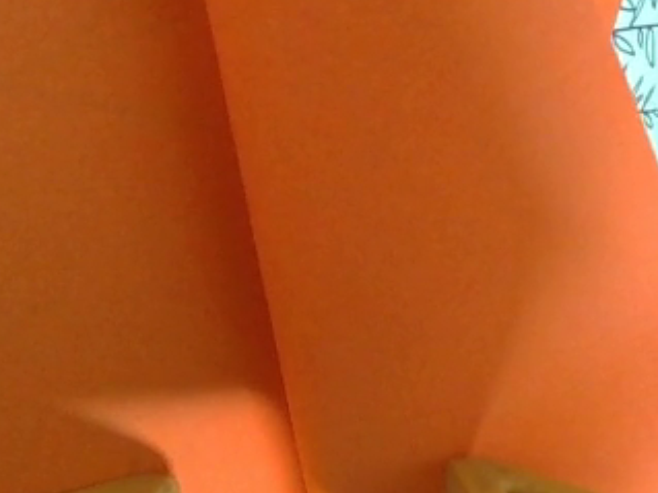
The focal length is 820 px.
Range to point [291, 419]? Answer: 10.1 centimeters
In this picture, how far from the camera is point [79, 85]? Answer: 6.7 centimeters
How far does the camera sit from point [205, 120]? Answer: 7.7 centimeters
What distance separates point [52, 139] from the camera? Answer: 6.8 centimeters
Point [300, 174] — depth? Answer: 8.1 centimeters
Based on this photo, what's the distance between point [205, 120] and point [291, 419]? Answer: 4.2 centimeters
Tell me how far into the scene point [372, 213] sits, measured from the camera. Answer: 8.2 centimeters
